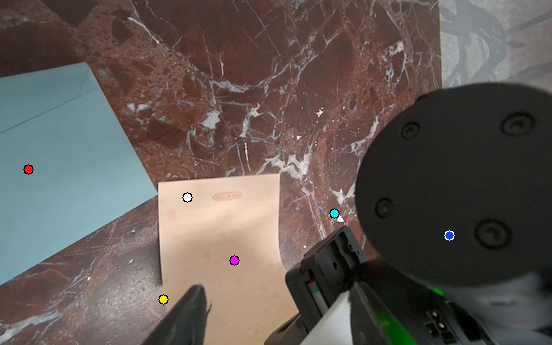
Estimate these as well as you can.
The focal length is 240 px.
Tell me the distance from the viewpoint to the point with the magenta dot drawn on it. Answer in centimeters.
It's roughly 28.3cm from the lens.
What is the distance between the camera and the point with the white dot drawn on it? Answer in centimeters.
24.2cm or so.
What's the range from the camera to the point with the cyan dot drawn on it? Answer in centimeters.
About 37.6cm.
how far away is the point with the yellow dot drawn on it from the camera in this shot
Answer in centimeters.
Depth: 24.1cm.
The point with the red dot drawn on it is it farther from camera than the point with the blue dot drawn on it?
Yes.
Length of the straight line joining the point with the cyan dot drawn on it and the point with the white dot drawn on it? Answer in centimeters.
22.7cm
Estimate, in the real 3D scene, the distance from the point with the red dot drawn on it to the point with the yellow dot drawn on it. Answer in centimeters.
I get 15.1cm.
